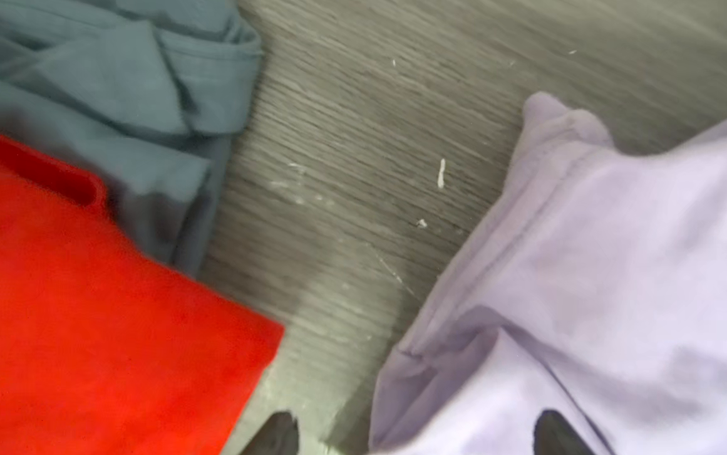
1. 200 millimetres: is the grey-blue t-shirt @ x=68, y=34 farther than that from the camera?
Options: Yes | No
No
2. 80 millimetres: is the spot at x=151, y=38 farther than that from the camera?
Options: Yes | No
Yes
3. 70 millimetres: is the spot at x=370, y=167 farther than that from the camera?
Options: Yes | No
Yes
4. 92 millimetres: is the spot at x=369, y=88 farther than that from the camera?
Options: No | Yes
Yes
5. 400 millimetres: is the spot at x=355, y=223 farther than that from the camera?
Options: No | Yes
No
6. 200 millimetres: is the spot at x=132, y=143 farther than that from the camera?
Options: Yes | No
No
